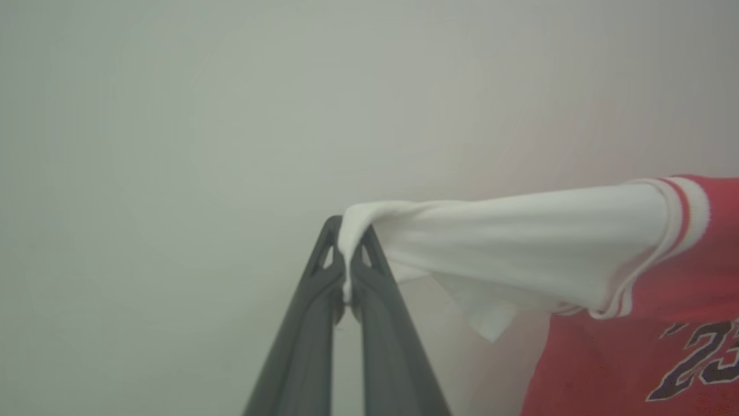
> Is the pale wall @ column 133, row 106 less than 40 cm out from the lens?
Yes.
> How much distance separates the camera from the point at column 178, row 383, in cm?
36.4 cm.
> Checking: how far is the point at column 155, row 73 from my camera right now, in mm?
258 mm.
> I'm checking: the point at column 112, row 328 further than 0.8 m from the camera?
No.
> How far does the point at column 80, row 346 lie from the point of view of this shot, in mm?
345 mm.
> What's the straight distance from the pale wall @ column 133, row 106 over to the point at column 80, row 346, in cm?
28.4 cm.
